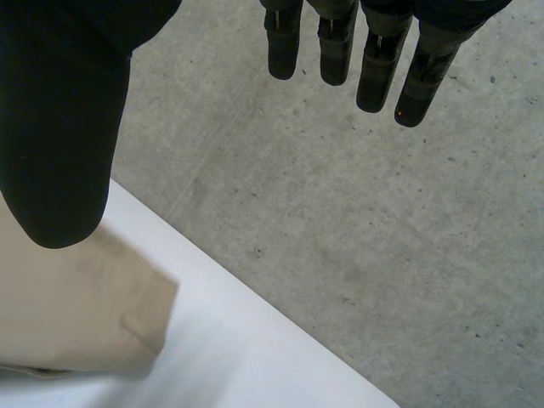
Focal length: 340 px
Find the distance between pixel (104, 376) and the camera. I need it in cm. 35.4
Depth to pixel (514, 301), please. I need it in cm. 60.4
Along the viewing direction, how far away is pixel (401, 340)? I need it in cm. 65.3
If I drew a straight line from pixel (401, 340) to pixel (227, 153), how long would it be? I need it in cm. 50.9
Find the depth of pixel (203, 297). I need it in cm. 57.8
